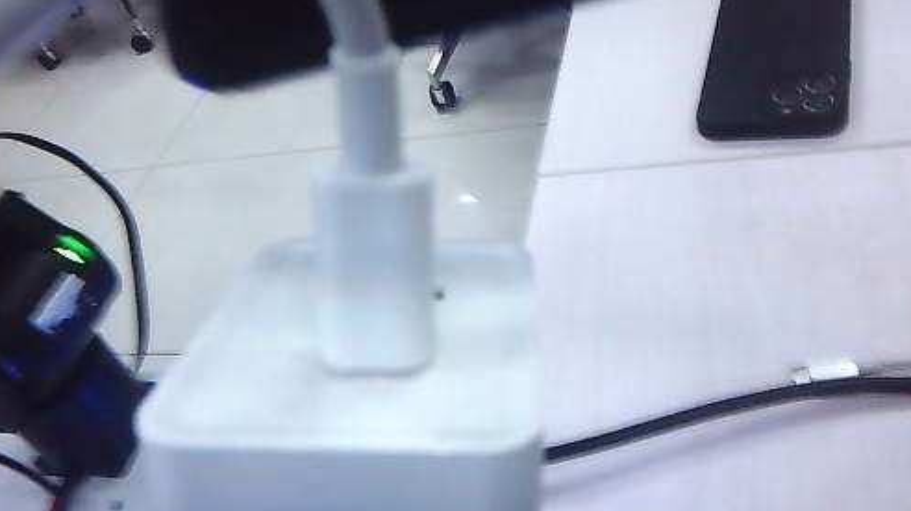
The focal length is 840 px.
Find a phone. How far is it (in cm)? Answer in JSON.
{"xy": [774, 56], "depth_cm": 54.0}
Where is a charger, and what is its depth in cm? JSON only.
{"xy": [341, 474], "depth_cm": 6.7}
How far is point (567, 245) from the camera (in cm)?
48.8
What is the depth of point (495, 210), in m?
1.70
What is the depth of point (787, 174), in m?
0.48
